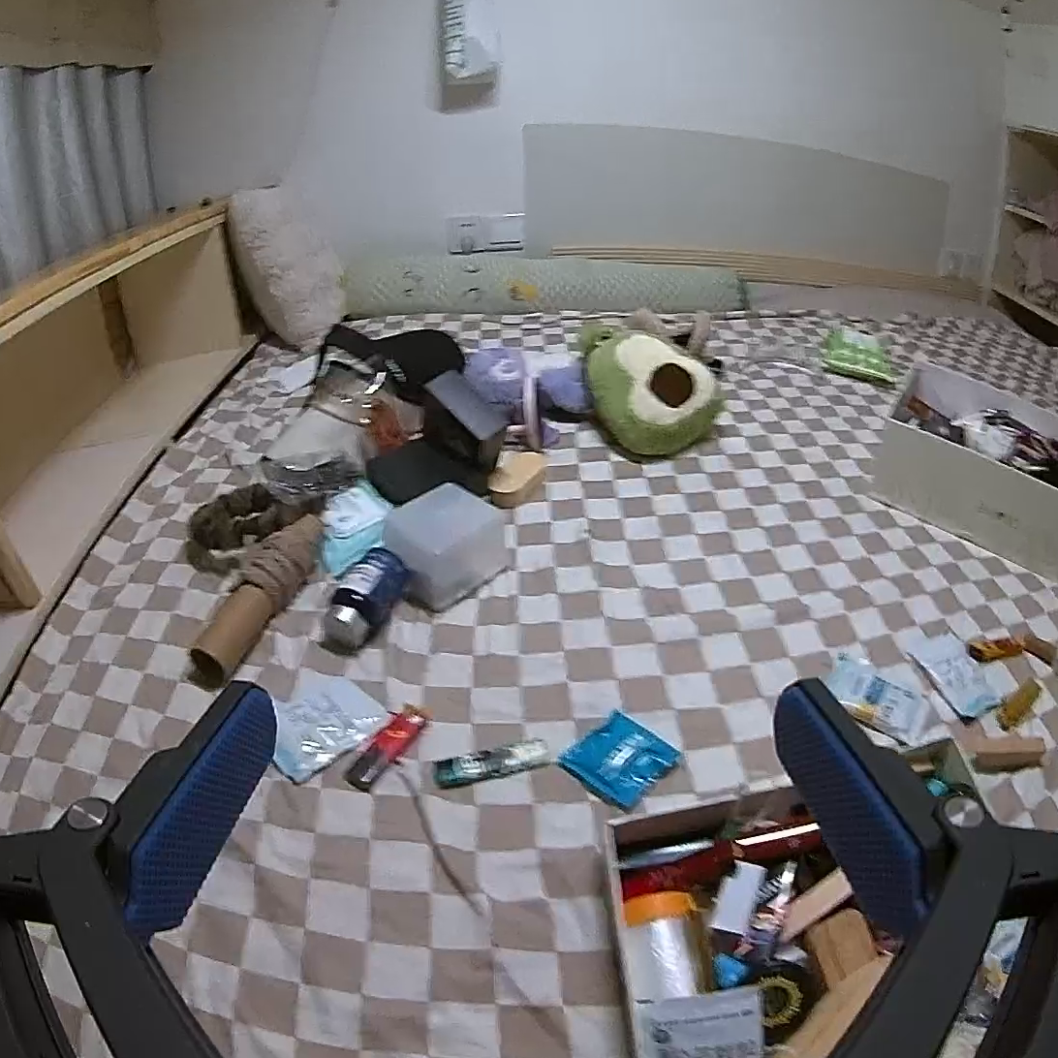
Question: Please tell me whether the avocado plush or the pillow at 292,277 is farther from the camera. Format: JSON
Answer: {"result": "pillow"}

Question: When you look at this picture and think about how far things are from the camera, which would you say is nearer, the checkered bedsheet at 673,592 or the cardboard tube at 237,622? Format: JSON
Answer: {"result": "cardboard tube"}

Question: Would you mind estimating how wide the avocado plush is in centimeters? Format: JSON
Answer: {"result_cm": 18.6}

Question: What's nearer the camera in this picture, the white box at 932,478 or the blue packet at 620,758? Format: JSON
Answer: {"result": "blue packet"}

